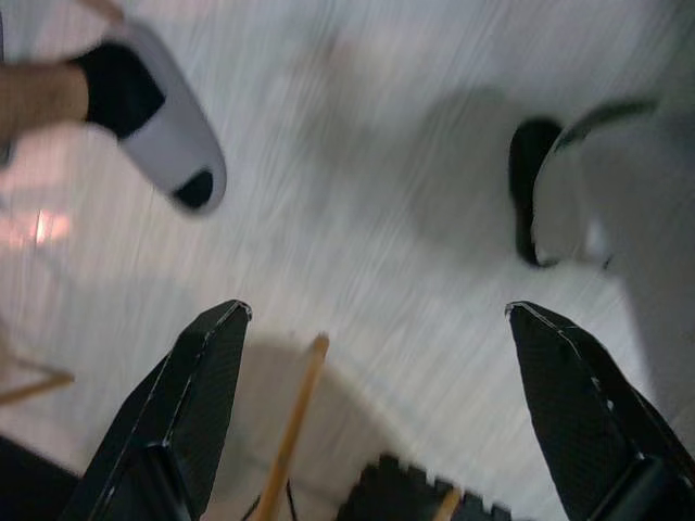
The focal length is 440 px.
1. What is the distance between the camera and the white slipper at (164,129)? Give it in centimeters.
Approx. 55.6 centimetres
2. What is the distance between the camera and the pale wood-grain floor at (358,162)? Give it in centimeters.
Approx. 60.0 centimetres
3. What is the distance between the camera and the spot at (501,175)? Give it in centimeters.
Approx. 57.8 centimetres
4. What is the distance between the camera and the spot at (15,150)? Give it in centimeters.
Approx. 68.7 centimetres
